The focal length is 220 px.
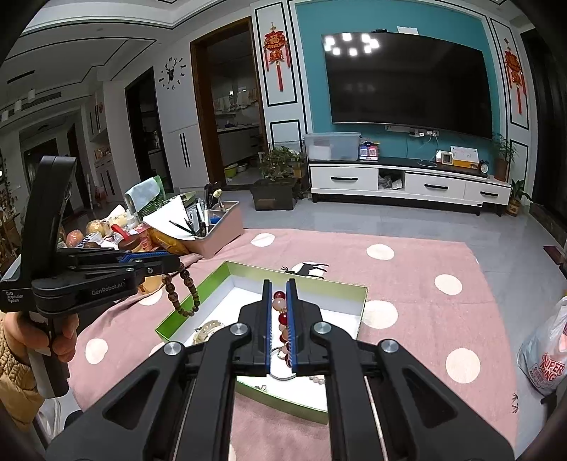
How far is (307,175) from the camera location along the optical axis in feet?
6.818

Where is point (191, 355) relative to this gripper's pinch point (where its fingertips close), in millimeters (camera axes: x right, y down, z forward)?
(-33, 8, -65)

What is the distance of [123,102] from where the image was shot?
2.540 m

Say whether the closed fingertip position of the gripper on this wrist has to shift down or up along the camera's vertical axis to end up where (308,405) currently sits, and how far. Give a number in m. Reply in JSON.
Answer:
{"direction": "down", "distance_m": 0.194}

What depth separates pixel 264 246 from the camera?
1.947 ft

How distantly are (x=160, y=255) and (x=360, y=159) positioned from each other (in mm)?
1825

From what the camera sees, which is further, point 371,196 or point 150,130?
point 150,130

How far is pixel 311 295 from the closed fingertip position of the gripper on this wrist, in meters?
0.255

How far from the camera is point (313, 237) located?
23.65 inches

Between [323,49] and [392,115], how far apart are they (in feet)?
2.961

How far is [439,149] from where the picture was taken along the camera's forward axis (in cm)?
154.4

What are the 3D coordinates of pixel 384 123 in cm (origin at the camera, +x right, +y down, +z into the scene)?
(93.1, -95.6, 162.6)

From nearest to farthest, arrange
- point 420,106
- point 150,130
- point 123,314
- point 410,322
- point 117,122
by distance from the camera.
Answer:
point 410,322 < point 123,314 < point 420,106 < point 117,122 < point 150,130

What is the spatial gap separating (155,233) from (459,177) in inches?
81.35

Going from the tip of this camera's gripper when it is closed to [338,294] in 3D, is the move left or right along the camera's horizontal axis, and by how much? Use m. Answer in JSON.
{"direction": "right", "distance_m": 0.095}

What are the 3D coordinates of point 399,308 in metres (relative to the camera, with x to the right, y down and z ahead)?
(0.220, 0.144, 0.342)

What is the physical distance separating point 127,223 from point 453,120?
240.6 centimetres

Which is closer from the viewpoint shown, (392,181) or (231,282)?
(231,282)

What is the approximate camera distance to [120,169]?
2.841 meters

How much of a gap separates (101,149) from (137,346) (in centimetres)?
433.0

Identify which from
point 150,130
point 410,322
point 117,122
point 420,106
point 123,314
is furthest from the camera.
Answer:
point 150,130

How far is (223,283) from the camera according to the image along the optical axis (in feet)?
1.377

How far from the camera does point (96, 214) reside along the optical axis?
3068mm

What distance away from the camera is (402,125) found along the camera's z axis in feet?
5.139

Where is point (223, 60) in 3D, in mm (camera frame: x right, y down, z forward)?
(-1038, -3099, 3001)

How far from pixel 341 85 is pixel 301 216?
1266 mm

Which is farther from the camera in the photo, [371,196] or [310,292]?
[371,196]
